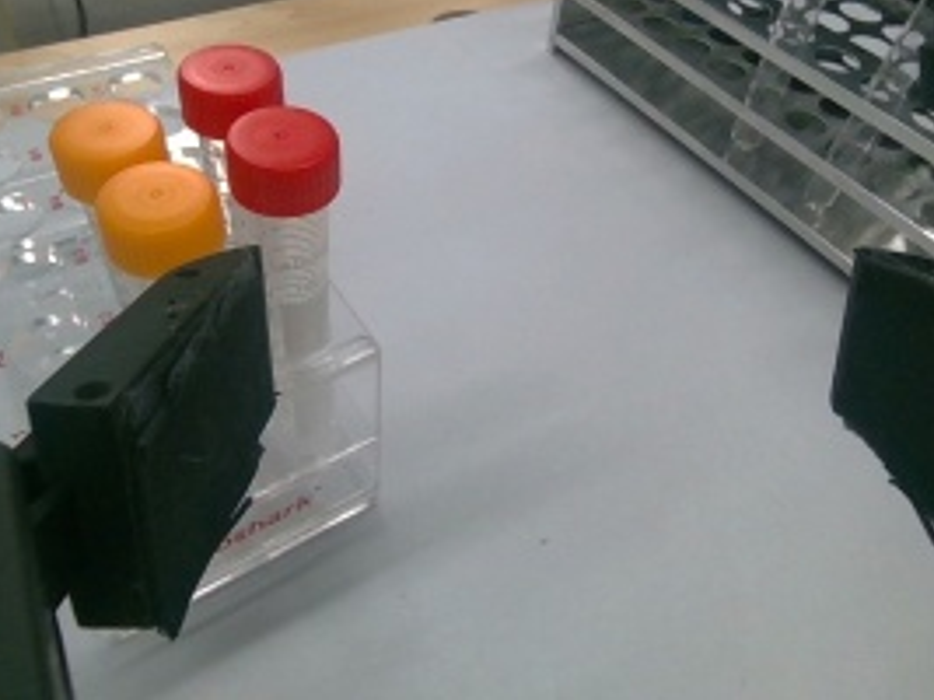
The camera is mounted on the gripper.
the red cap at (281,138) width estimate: 1.9 cm
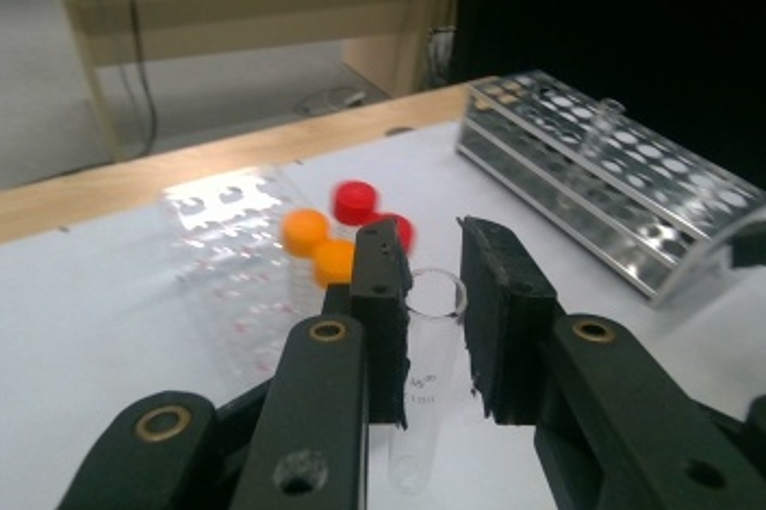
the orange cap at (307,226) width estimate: 1.8 cm
